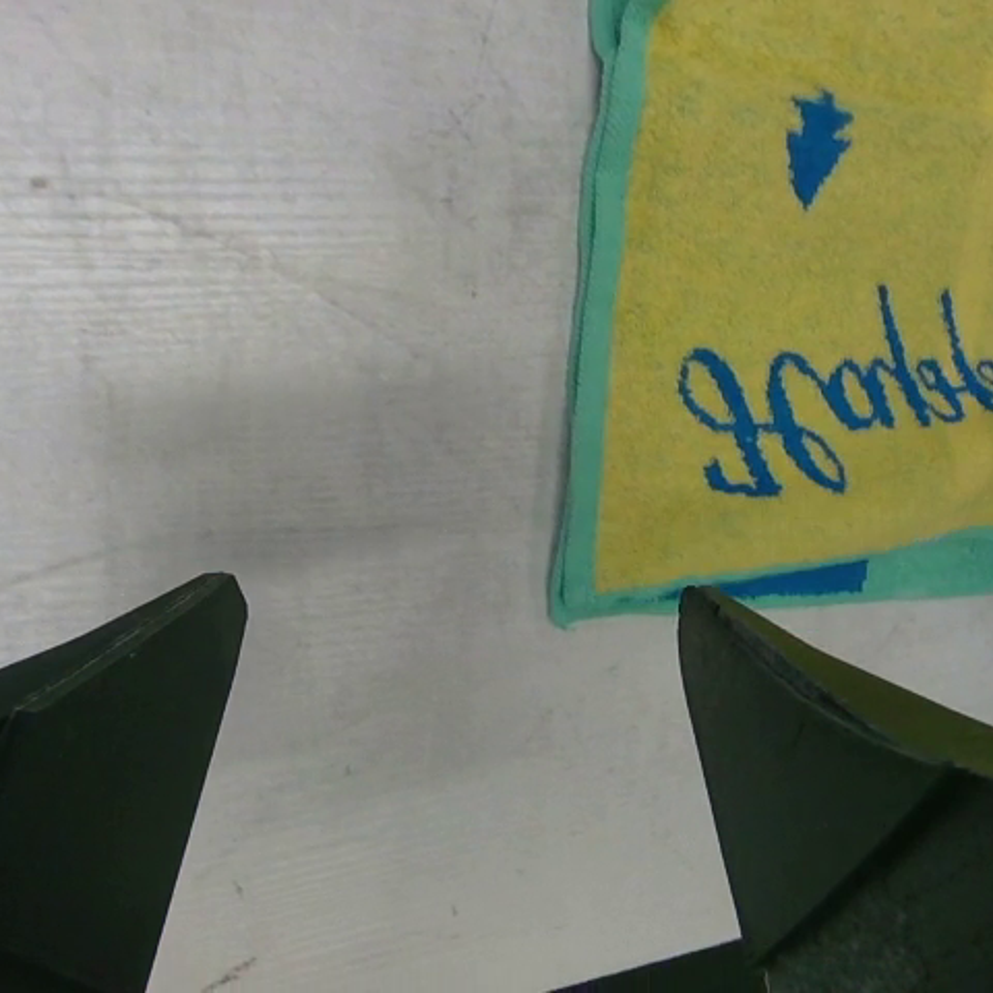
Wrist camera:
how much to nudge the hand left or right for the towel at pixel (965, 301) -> 17.2 centimeters to the right.
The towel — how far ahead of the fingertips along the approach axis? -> 15.7 centimeters.
